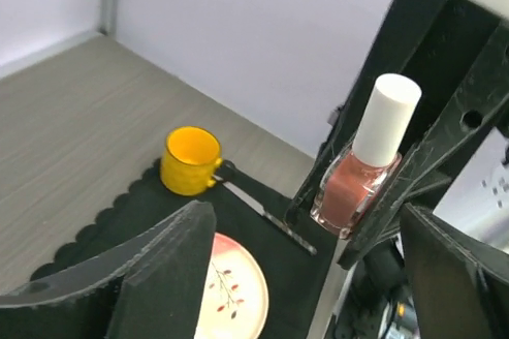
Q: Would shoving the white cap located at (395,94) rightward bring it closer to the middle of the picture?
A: no
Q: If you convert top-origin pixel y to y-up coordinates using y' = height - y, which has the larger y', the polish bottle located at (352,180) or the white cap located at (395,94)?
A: the white cap
